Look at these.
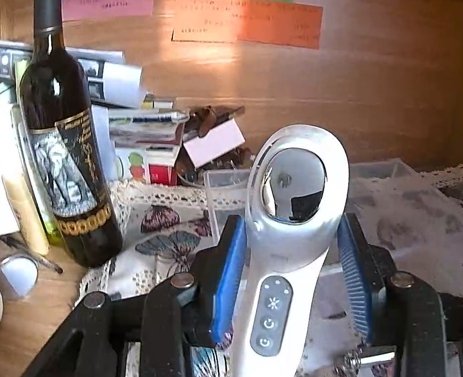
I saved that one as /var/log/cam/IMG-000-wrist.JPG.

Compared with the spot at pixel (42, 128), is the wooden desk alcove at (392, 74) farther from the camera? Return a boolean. true
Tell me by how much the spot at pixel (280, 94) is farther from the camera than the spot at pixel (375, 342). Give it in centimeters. 35.5
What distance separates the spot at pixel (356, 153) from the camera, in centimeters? 48.4
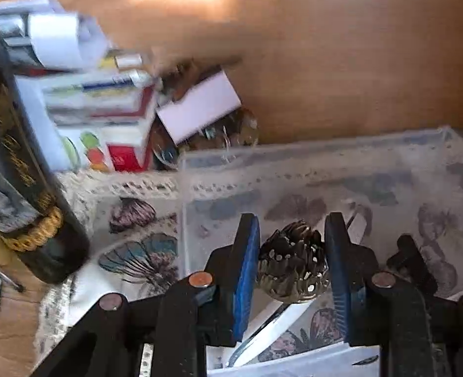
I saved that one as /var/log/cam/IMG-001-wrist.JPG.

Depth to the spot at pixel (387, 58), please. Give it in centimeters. 30.7
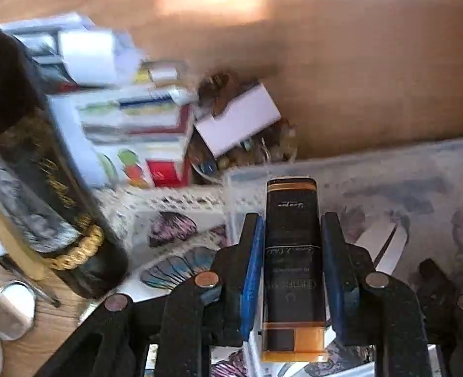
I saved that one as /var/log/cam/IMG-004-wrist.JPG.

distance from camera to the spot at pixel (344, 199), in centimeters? 28.7
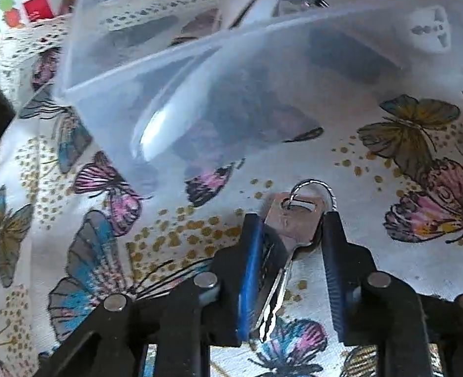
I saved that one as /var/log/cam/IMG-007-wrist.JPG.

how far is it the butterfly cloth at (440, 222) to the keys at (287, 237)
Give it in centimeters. 7.6
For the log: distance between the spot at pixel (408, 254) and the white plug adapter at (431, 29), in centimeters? 12.0
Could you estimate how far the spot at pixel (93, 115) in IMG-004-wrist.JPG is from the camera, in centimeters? 20.5
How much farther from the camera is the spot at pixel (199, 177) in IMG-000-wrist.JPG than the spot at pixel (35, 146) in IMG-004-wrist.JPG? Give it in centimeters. 22.4
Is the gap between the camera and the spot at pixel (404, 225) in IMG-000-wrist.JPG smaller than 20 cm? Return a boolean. false
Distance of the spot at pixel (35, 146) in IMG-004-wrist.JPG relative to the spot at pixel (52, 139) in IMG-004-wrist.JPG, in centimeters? 1.8
